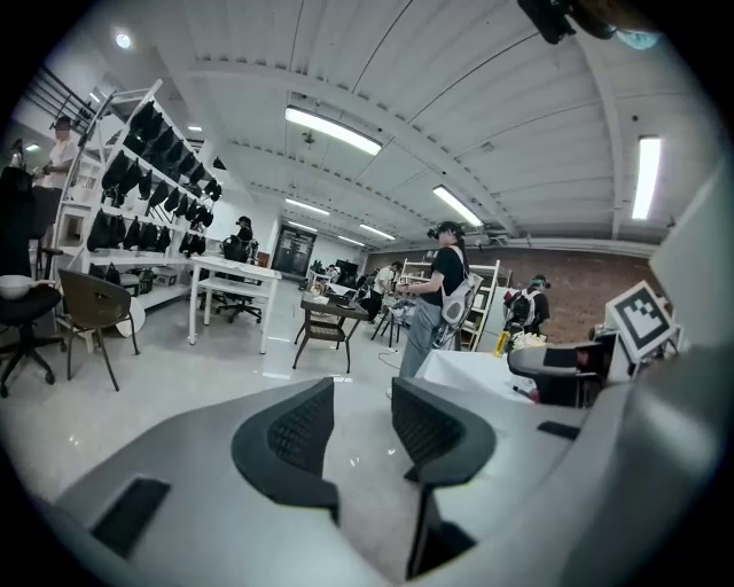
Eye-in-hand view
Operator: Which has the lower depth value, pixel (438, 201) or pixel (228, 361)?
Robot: pixel (228, 361)
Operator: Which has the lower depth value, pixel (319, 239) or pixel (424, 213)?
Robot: pixel (424, 213)
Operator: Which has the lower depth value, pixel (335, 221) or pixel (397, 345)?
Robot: pixel (397, 345)
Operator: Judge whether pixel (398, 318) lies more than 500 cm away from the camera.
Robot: no
